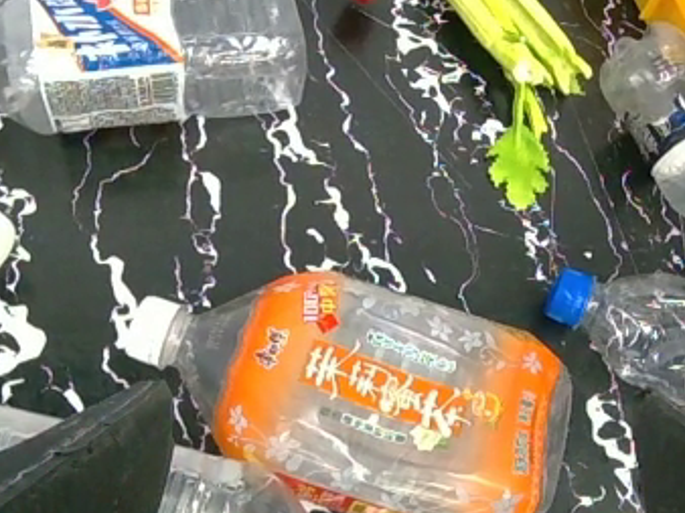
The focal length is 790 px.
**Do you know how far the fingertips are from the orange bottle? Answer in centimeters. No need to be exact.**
19 centimetres.

